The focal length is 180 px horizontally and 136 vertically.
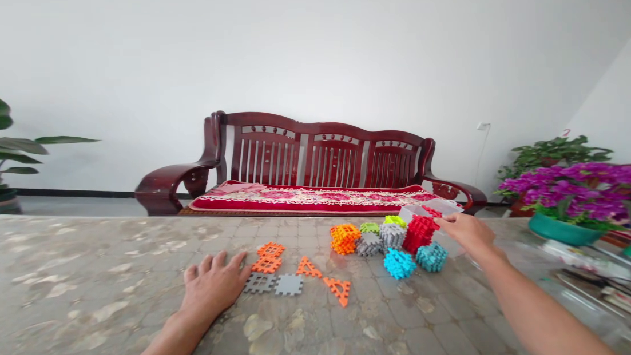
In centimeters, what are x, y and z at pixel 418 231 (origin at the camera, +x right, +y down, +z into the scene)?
(27.3, 19.0, 44.3)

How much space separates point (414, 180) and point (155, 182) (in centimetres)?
167.4

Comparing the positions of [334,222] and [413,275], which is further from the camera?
[334,222]

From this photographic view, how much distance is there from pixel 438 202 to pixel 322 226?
0.487 meters

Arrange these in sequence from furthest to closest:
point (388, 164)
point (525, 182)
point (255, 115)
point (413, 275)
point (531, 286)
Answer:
1. point (388, 164)
2. point (255, 115)
3. point (525, 182)
4. point (413, 275)
5. point (531, 286)

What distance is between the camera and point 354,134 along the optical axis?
137.2 cm

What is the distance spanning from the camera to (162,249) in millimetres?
471

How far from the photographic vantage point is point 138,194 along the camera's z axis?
2.701 feet

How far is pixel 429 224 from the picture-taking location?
0.429 meters

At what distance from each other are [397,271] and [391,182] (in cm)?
121.8

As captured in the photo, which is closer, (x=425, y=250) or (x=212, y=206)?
(x=425, y=250)

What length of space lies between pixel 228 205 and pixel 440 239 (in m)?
0.921

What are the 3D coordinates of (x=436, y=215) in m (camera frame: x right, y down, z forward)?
(0.319, 0.131, 0.432)

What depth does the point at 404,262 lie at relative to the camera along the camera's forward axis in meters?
0.383

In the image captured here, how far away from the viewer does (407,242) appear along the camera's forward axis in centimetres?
48.8

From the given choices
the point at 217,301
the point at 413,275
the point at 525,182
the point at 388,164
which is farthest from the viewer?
the point at 388,164

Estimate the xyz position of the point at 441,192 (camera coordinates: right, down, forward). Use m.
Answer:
(0.998, 0.161, 1.302)

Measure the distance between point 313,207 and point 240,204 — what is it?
14.23 inches

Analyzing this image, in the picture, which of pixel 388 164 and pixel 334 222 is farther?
pixel 388 164

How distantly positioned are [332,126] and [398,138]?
574mm

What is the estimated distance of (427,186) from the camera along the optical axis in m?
1.453

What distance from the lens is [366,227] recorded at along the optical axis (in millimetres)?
552

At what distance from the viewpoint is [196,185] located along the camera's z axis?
3.632 feet
